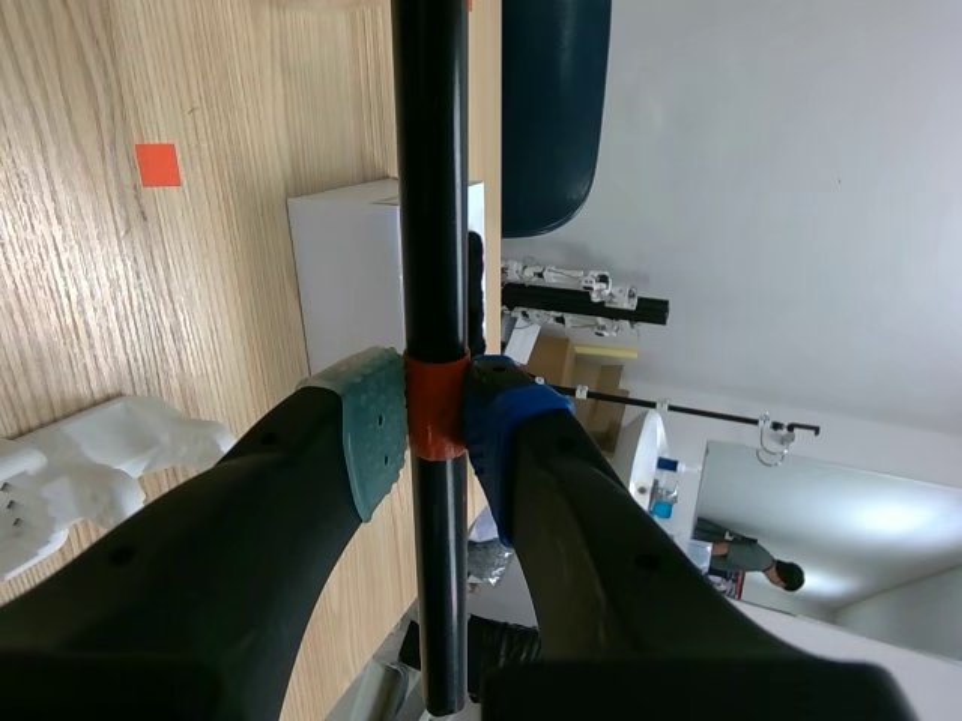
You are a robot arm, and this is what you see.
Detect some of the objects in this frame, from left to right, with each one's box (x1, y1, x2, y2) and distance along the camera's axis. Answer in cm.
1. white plastic part: [0, 397, 234, 580]; 22.4 cm
2. red square sticker: [135, 144, 180, 188]; 26.3 cm
3. white box: [289, 179, 484, 374]; 32.7 cm
4. dark blue chair: [502, 0, 612, 237]; 59.4 cm
5. cardboard box: [525, 333, 576, 386]; 216.6 cm
6. white plastic part: [613, 410, 669, 509]; 204.9 cm

